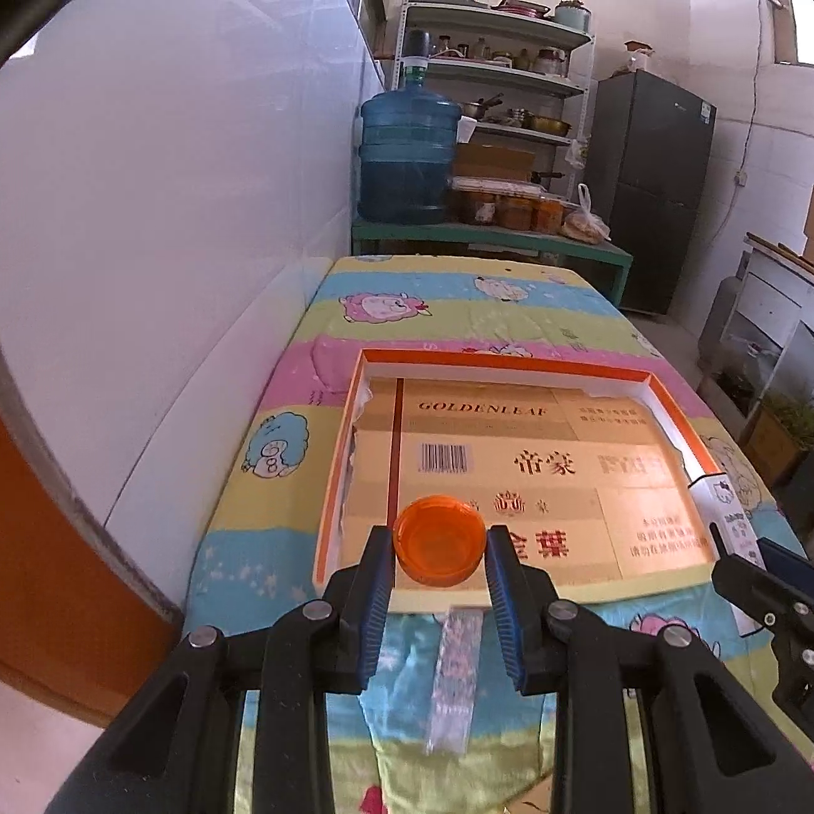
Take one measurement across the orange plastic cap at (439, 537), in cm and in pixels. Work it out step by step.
Physical size: about 3.0 cm
Edge pixels: (439, 494), (439, 588)
Size in the image = 588 - 494 = 94 px
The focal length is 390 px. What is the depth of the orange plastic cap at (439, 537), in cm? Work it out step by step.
Depth = focal length * physical size / size in the image = 390 * 3.0 / 94 = 12.4 cm
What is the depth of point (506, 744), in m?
0.14
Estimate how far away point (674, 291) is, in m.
2.01
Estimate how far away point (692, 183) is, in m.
1.43
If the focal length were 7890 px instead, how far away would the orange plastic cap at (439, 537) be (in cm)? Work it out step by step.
Depth = focal length * physical size / size in the image = 7890 * 3.0 / 94 = 251.8 cm
